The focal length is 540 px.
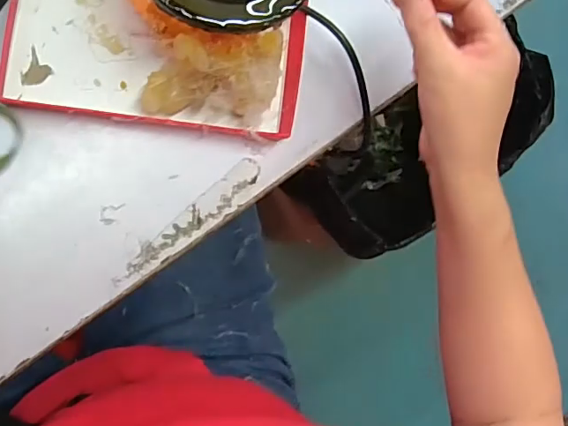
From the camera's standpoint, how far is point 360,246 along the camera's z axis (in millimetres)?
758

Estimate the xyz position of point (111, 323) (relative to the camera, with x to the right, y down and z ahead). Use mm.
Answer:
(-165, 107, 495)

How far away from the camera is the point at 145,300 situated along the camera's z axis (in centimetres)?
47.8

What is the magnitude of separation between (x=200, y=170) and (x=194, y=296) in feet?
0.523

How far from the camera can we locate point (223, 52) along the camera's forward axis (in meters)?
0.311

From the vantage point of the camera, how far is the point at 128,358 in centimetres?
41.0

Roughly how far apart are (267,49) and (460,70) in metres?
0.123

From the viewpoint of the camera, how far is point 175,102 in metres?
0.333

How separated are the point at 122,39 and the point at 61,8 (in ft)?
0.151

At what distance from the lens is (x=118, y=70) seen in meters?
0.331

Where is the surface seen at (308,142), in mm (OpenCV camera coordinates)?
(18, -51, 391)

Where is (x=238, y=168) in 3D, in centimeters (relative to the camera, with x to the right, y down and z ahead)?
(-3.1, -3.1, 36.9)

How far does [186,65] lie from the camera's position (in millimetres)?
306

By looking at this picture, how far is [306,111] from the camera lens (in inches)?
15.47

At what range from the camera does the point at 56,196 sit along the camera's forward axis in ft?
1.049
